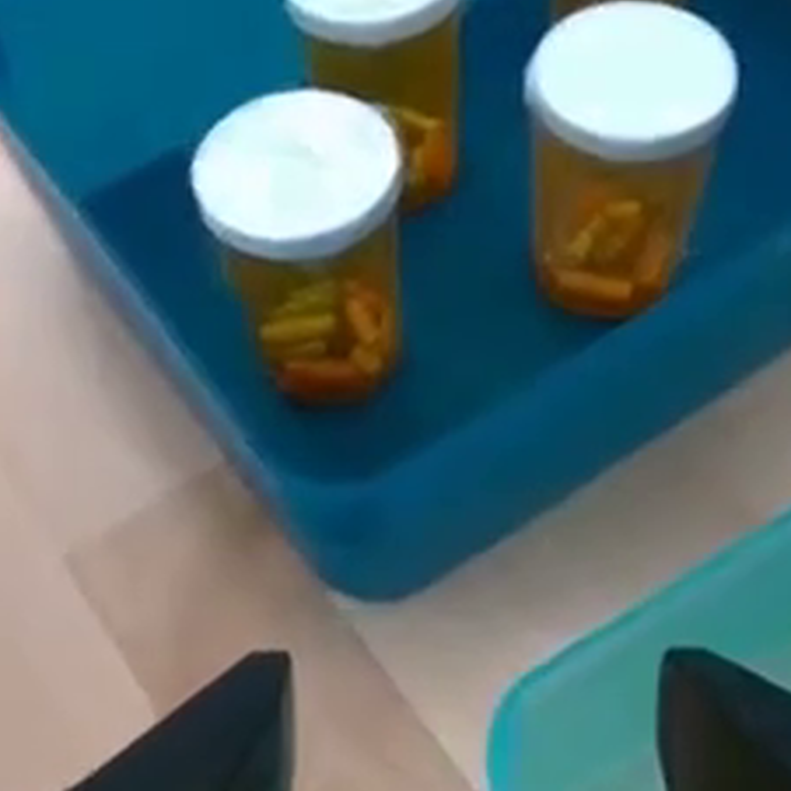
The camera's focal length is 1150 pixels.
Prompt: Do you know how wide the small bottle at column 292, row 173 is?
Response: About 1.5 inches.

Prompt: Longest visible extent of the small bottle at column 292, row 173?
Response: Roughly 2.9 inches.

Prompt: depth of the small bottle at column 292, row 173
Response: Maybe 9.6 inches.

